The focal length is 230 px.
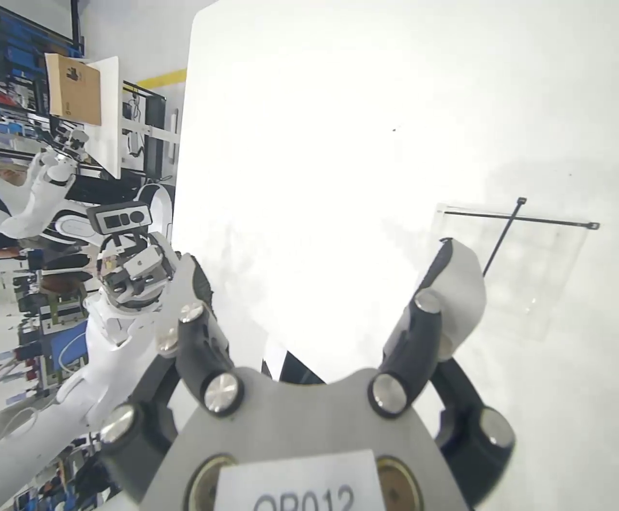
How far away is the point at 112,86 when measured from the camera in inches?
43.30

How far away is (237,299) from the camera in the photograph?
1.483 feet

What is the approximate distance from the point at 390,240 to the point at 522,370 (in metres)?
0.167

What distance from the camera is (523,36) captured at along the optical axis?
186mm

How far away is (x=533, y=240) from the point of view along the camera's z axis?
19.2 centimetres

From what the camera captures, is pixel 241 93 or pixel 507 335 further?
pixel 241 93

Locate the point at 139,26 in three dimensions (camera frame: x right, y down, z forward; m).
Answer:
(-1.766, -2.167, 2.156)

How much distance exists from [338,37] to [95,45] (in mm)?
4976

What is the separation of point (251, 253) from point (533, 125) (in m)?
0.401

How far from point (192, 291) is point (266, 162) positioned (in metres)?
0.333

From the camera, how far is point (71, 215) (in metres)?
1.249

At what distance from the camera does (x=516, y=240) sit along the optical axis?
19.8cm

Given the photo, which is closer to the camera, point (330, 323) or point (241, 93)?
point (330, 323)

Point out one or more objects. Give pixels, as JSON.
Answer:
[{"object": "clear sheet", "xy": [532, 290]}]

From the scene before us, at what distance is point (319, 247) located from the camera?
0.324 metres

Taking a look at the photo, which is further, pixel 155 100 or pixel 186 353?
pixel 155 100

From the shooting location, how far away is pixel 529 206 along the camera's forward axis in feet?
0.630

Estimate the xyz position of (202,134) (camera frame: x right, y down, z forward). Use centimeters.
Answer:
(-25.6, -24.8, 49.9)
